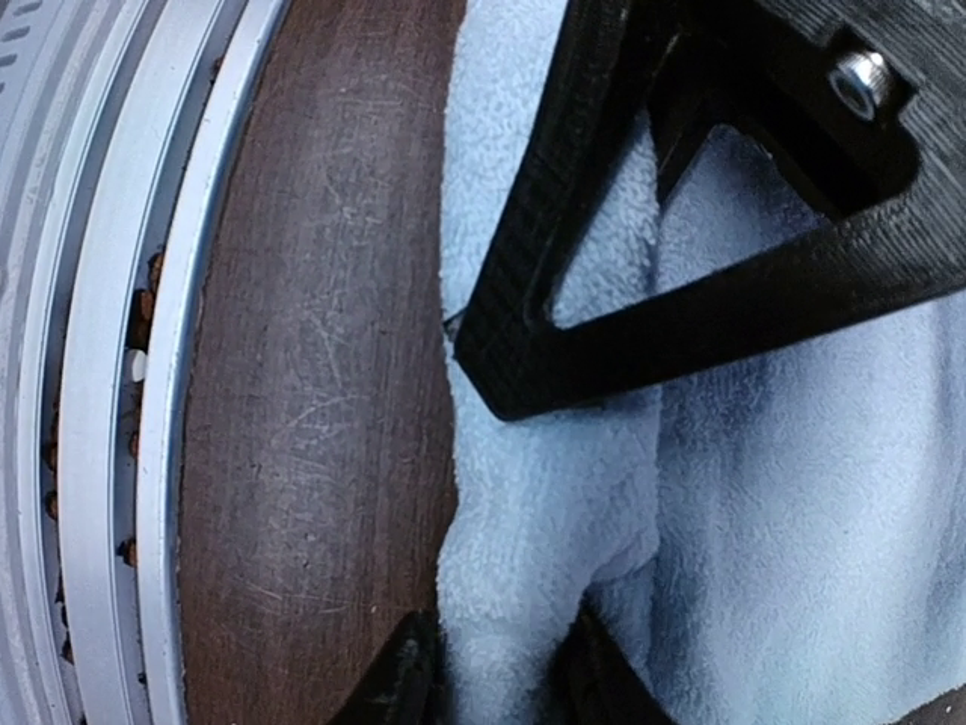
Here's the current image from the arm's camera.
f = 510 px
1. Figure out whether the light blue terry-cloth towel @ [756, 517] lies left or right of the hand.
Right.
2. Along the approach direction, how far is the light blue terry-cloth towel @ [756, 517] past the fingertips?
About 0.014 metres.
